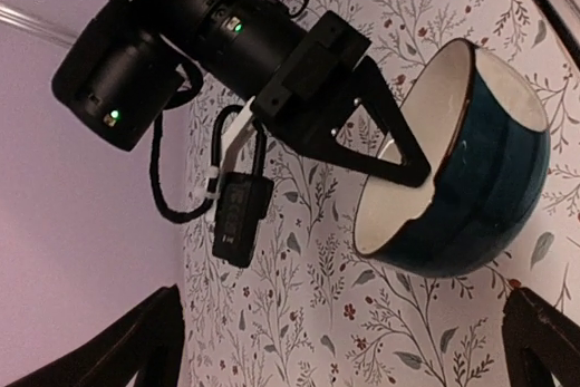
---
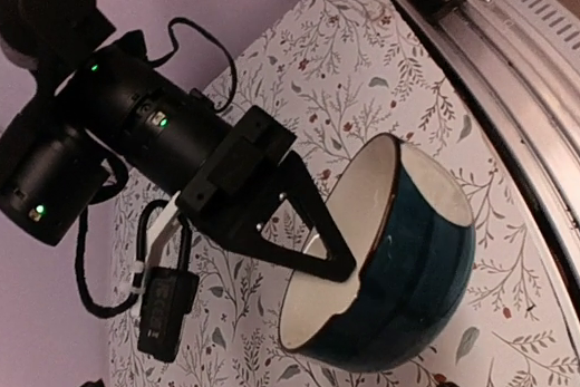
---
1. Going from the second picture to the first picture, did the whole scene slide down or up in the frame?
up
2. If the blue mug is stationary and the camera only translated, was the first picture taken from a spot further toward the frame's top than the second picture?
no
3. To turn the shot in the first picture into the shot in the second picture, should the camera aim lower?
no
